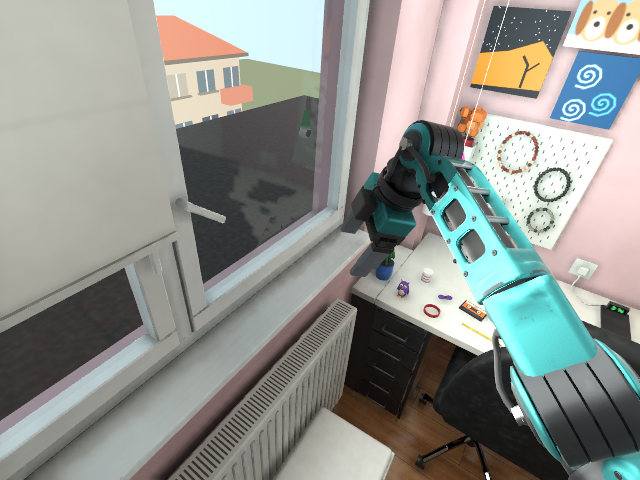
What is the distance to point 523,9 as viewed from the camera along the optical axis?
4.185 feet

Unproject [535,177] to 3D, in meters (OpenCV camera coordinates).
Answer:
(0.927, -0.269, 1.496)

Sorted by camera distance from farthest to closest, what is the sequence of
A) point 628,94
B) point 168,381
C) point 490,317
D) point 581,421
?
point 628,94
point 168,381
point 490,317
point 581,421

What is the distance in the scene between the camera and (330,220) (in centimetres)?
133.3

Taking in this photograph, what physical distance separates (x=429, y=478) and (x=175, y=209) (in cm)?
161.2

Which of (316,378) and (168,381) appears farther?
(316,378)

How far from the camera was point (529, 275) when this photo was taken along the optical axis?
30.2 cm

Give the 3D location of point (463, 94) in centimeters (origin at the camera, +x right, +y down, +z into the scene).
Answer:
(63.0, -63.9, 152.7)

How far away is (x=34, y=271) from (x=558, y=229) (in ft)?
5.881

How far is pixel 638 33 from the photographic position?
1.143 metres

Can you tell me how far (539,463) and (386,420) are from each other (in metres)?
0.760

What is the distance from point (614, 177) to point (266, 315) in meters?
1.431

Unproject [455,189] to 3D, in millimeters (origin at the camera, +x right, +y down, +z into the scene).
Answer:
(140, -52, 360)

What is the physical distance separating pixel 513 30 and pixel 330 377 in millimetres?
1499

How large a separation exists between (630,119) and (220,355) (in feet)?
5.270

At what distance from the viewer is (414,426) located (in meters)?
1.738

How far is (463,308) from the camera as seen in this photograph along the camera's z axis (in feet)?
4.709

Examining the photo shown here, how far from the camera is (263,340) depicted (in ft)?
3.108

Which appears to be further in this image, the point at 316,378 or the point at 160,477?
the point at 316,378

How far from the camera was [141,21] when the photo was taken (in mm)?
522

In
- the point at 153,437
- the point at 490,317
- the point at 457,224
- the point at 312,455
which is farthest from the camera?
the point at 312,455

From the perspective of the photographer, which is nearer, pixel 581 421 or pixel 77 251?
pixel 581 421

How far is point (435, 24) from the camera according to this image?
125.0 cm
